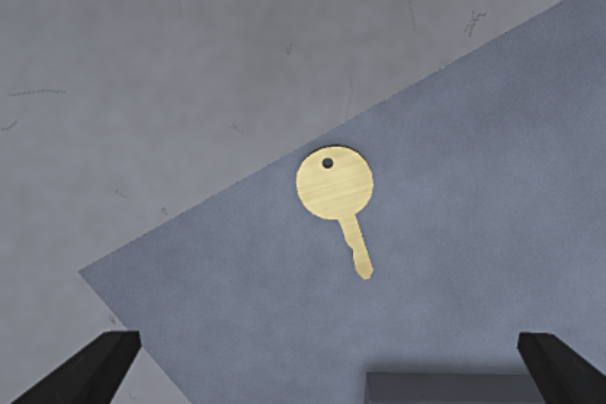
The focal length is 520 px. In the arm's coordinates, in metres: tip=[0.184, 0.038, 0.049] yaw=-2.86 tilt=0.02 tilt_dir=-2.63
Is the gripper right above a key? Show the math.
Key: pixel (339, 194)
Spot straight below the gripper: (328, 191)
Error right in the picture: about 0.004 m
Error up in the picture: about -0.001 m
Picture right, in the arm's axes = (cos(yaw), sin(yaw)) = (cos(-2.86), sin(-2.86)) = (-0.961, -0.278)
Picture up, in the arm's axes = (-sin(yaw), cos(yaw)) = (0.278, -0.961)
Move = error right * picture right + error up * picture up = 0.004 * (-0.961, -0.278) + (-0.001) * (0.278, -0.961) = (-0.004, 0.000) m
Goal = tip + move = (0.184, 0.038) + (-0.004, 0.000) = (0.180, 0.038) m
Distance to move = sqrt((-0.004)^2 + 0.000^2) = 0.004 m
Lined up (within 0.02 m)? 0.004 < 0.02, so yes
